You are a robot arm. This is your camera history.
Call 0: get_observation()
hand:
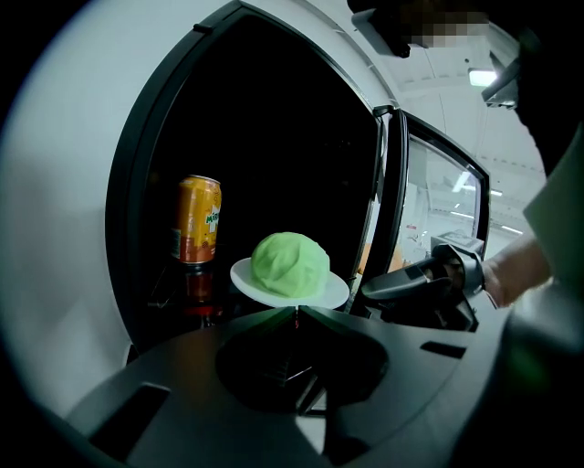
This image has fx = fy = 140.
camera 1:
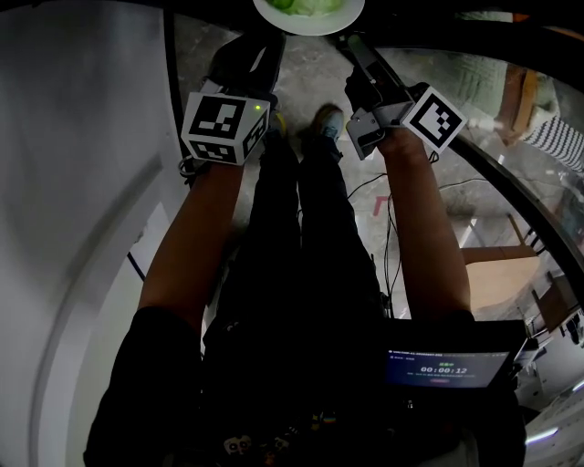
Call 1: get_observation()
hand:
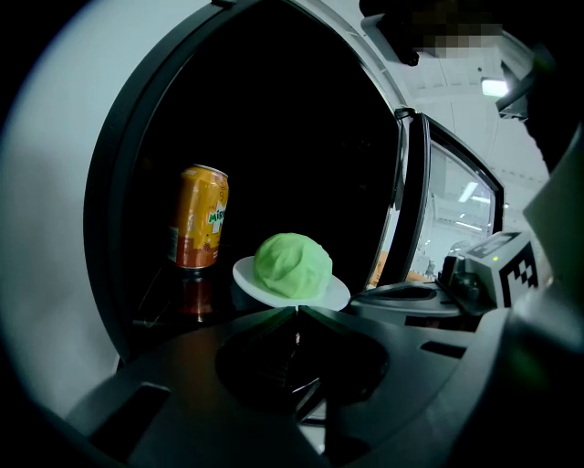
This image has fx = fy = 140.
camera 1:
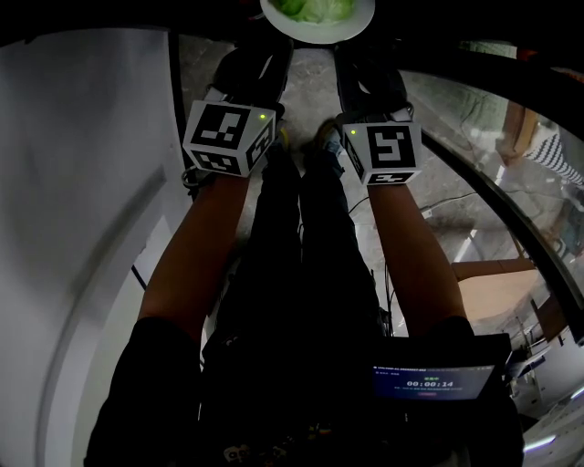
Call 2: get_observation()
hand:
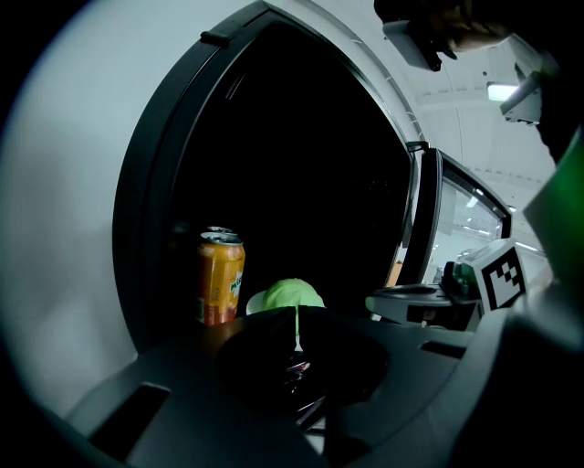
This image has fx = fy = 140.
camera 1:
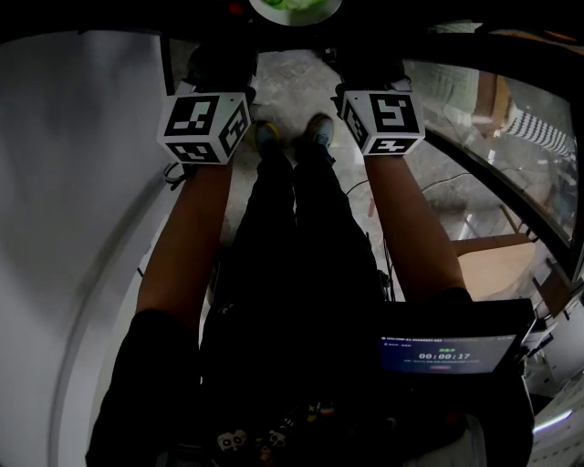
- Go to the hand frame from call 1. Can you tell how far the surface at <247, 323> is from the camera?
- 2.7 inches
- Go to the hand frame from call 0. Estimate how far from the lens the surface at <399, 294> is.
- 4.7 inches
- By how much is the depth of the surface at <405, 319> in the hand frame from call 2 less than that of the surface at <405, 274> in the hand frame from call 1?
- 3.0 inches
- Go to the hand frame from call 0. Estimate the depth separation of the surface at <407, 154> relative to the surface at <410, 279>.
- 2.6 inches
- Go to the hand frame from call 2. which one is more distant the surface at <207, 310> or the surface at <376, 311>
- the surface at <376, 311>
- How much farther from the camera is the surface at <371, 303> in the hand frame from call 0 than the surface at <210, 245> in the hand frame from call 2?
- 0.8 inches
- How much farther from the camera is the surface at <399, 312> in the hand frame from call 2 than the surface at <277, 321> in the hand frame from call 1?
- 1.7 inches
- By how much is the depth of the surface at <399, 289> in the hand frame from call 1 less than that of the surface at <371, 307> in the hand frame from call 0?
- 1.5 inches
